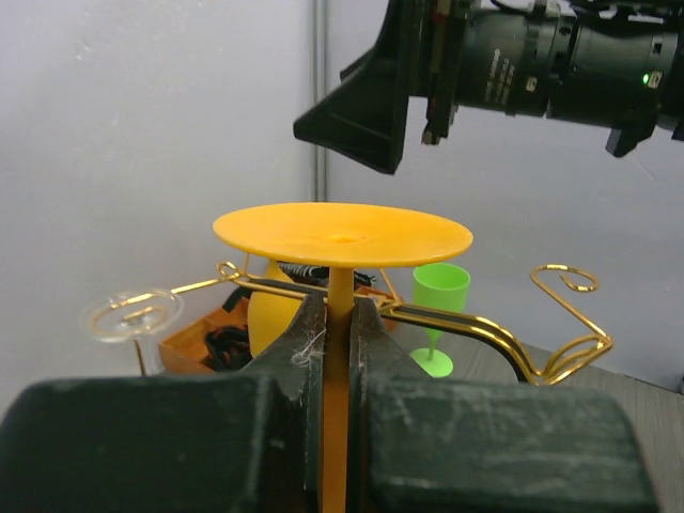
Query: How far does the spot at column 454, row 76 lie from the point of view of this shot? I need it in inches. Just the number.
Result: 9.2
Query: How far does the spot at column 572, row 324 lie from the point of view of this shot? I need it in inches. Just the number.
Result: 29.4
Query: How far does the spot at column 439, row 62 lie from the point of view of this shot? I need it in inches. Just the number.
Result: 9.1
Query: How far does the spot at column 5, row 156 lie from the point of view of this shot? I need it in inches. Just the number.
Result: 17.7
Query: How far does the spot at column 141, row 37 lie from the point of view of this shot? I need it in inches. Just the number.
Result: 21.2
